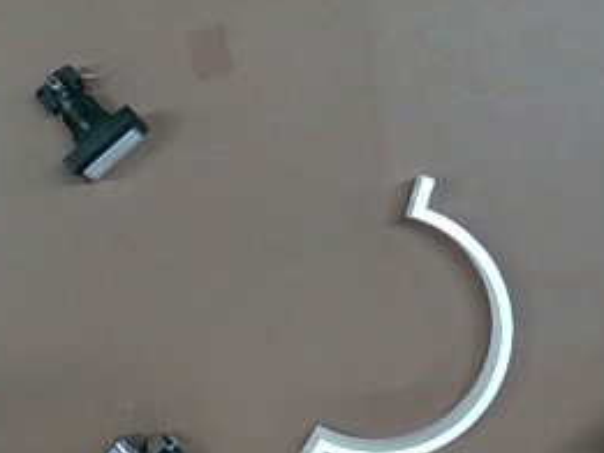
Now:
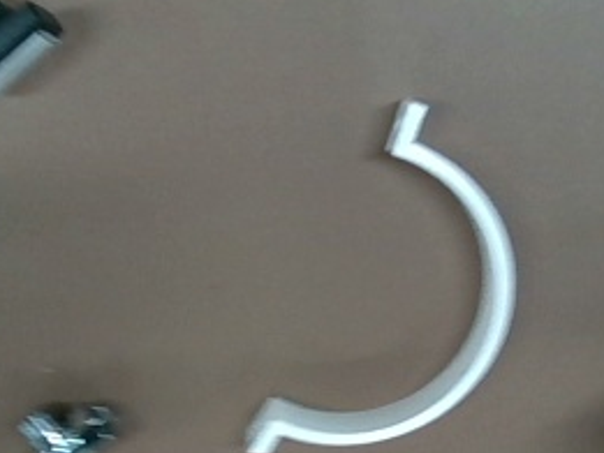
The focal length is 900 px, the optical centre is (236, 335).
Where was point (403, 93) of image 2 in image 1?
[417, 171]
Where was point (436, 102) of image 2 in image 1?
[443, 178]
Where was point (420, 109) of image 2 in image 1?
[430, 182]
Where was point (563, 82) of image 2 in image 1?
[543, 159]
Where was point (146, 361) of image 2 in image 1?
[213, 395]
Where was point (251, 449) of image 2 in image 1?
out of view
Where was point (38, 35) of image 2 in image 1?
[131, 132]
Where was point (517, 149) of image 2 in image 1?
[510, 212]
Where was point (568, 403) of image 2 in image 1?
[570, 426]
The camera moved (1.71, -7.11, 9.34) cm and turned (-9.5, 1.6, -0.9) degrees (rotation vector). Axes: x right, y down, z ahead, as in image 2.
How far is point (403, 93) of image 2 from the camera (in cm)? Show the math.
Same point in image 1: (417, 171)
Lens distortion: small
Without the rotation = (417, 171) rotated by (9.5, -1.6, 0.9) degrees = (402, 15)
Shift in y = 15 - 93 = -78 px
Pixels from centre = 15 - 335 = -320 px
Depth = (focal length * move down - pixels from centre * move ahead) / shift = (900 * (-7.11) - (-320) * 9.34) / (-78) = (-6399 - (-2988.8)) / (-78) = -3410.2 / (-78) = 43.7 cm
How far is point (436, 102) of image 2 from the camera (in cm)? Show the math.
Same point in image 1: (443, 178)
Lens distortion: small
Without the rotation = (443, 178) rotated by (9.5, -1.6, 0.9) degrees = (429, 23)
Shift in y = 23 - 102 = -79 px
Pixels from centre = 23 - 335 = -312 px
Depth = (focal length * move down - pixels from centre * move ahead) / shift = (900 * (-7.11) - (-312) * 9.34) / (-79) = (-6399 - (-2914.08)) / (-79) = -3484.92 / (-79) = 44.1 cm
